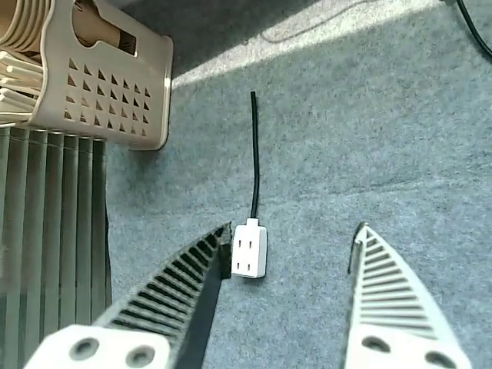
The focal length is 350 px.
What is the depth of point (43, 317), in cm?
42.2
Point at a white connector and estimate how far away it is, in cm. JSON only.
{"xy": [250, 236], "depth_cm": 33.2}
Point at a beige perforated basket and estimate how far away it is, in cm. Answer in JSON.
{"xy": [103, 91], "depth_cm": 34.1}
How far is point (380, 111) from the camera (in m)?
0.297
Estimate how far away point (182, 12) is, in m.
0.419
